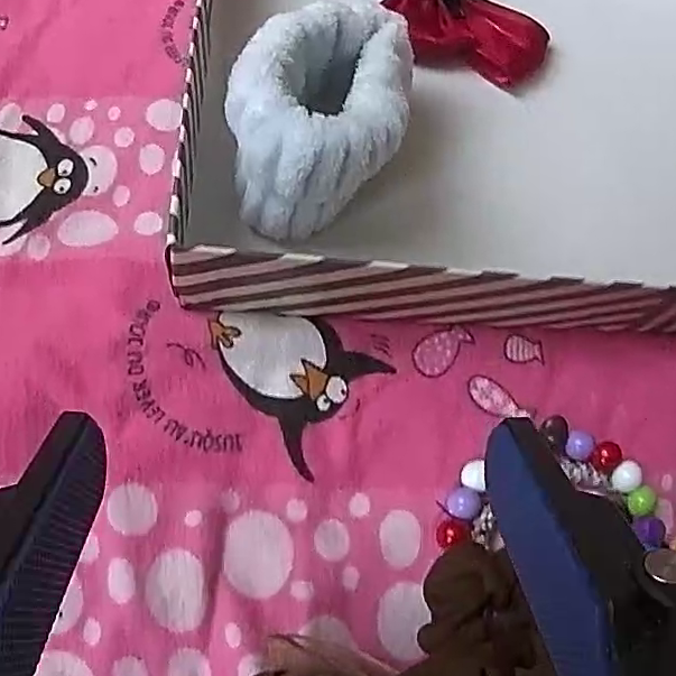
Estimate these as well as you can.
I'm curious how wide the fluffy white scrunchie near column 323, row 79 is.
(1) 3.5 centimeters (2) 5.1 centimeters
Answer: 2
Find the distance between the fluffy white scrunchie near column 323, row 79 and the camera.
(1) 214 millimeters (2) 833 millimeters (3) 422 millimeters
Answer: 1
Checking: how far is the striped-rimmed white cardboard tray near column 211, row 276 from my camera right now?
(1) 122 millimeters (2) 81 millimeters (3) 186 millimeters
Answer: 3
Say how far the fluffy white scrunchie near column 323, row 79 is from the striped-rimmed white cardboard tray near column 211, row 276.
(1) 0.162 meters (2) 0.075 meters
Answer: 2
